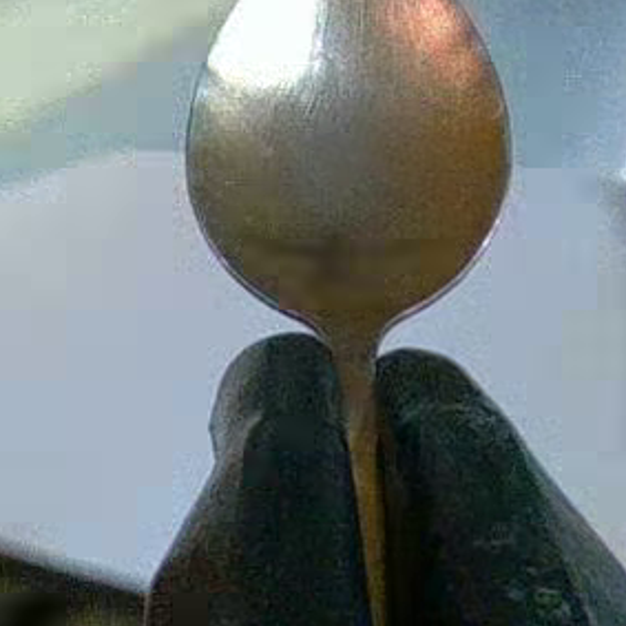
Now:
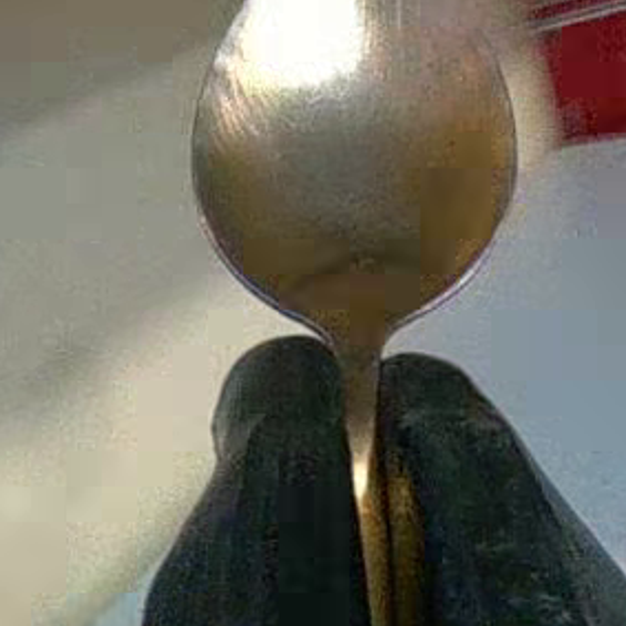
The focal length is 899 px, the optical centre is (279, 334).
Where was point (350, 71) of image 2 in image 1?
moved
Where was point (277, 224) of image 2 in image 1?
moved
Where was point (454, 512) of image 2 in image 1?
on the gripper
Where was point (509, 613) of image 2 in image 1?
on the gripper
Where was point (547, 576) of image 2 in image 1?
on the gripper
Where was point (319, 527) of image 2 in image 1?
on the gripper
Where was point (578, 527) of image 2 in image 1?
on the gripper
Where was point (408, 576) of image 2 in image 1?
on the gripper
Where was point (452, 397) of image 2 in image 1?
on the gripper
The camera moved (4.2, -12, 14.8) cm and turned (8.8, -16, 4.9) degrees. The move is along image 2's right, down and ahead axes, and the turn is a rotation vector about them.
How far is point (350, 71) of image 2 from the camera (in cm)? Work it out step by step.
In image 1: it moved, so can't triangulate
Estimated depth ≈ 10.9 cm
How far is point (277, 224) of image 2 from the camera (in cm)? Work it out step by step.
In image 1: it moved, so can't triangulate
Estimated depth ≈ 11.1 cm
